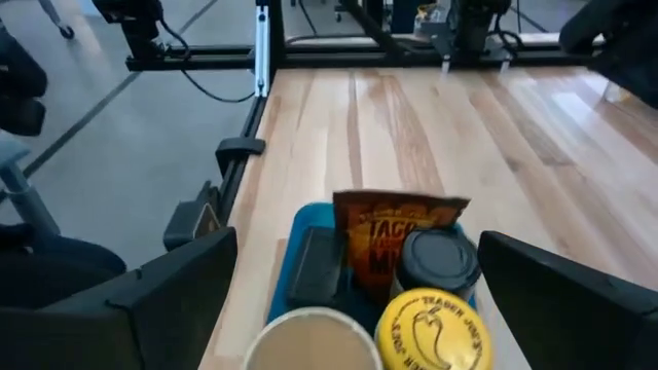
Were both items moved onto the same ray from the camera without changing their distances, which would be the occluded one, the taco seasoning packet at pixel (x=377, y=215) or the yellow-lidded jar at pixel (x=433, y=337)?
the taco seasoning packet

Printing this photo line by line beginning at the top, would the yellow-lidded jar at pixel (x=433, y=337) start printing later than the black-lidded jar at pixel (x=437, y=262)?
yes

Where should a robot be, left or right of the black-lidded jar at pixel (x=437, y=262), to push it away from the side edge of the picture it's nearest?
right

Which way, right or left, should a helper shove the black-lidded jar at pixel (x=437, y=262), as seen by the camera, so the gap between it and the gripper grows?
right

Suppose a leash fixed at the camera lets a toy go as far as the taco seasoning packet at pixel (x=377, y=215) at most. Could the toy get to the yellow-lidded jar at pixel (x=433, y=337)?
yes

